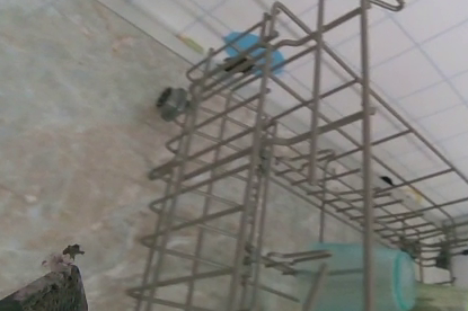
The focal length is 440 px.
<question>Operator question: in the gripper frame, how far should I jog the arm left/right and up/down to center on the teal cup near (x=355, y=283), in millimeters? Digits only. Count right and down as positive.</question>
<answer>(56, 233)</answer>
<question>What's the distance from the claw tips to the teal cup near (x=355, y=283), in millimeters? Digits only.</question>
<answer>330</answer>
